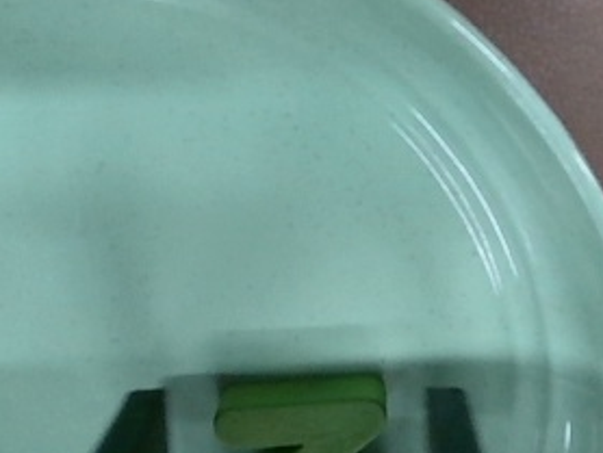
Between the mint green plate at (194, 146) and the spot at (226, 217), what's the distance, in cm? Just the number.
1.4
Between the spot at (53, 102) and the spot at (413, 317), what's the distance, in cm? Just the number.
7.4
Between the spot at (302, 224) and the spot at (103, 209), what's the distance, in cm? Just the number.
3.6
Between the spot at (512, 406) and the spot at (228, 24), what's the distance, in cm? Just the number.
8.6
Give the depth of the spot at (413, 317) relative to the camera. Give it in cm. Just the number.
15.5
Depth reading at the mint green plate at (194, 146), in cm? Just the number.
14.7
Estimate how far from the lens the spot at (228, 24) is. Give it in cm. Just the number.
13.7
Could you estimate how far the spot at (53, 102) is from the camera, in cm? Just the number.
14.6
